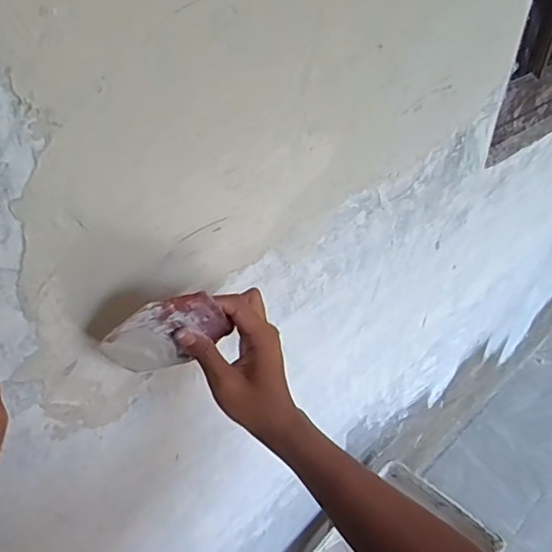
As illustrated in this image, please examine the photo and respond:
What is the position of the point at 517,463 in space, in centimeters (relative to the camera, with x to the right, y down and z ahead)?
(75.5, 58.7, 169.5)

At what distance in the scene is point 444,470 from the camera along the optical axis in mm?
1693

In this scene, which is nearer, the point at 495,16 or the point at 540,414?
the point at 495,16

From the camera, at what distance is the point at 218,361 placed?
455 millimetres

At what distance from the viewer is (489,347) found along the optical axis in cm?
154.0

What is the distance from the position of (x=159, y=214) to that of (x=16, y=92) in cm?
14.3

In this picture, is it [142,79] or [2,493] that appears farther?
[2,493]

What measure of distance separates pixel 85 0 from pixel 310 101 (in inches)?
8.70

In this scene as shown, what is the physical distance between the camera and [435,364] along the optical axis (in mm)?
1219

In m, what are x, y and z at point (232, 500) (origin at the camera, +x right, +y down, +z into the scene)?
(-0.064, 0.331, 0.811)

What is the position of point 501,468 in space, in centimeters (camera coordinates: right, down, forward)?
(69.8, 59.5, 168.3)

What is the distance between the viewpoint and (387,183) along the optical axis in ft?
2.191

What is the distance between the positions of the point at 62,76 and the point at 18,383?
0.226 meters

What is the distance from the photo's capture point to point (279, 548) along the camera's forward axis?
3.517ft

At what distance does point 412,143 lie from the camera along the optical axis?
0.665 m

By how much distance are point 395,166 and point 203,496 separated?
495 millimetres

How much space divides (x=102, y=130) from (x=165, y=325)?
15.1 centimetres

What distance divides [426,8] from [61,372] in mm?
491

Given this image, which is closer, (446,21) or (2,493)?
(2,493)

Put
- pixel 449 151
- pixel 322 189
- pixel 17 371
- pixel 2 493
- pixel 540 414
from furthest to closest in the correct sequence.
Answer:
pixel 540 414, pixel 449 151, pixel 322 189, pixel 2 493, pixel 17 371

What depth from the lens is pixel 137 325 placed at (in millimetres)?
418

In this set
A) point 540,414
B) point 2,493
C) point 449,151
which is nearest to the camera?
point 2,493

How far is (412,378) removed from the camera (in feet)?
3.779
